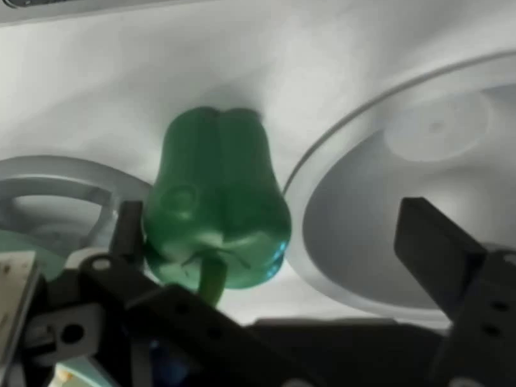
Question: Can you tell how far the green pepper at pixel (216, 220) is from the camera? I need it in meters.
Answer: Close to 0.132 meters.

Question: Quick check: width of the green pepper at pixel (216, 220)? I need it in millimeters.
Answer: It measures about 42 millimeters.

